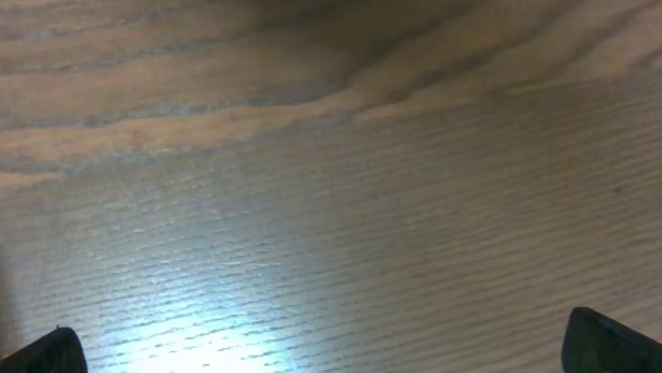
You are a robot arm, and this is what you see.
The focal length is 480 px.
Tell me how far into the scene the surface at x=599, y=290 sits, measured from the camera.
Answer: about 0.252m
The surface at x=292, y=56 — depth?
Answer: about 0.222m
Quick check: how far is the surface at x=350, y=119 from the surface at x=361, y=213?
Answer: about 0.046m
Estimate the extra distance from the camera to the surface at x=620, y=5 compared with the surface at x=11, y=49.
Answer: about 0.033m
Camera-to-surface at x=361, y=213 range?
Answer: about 0.233m
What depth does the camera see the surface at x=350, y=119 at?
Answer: about 0.228m
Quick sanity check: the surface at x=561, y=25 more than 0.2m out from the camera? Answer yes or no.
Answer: yes
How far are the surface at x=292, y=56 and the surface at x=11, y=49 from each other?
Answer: about 0.127m
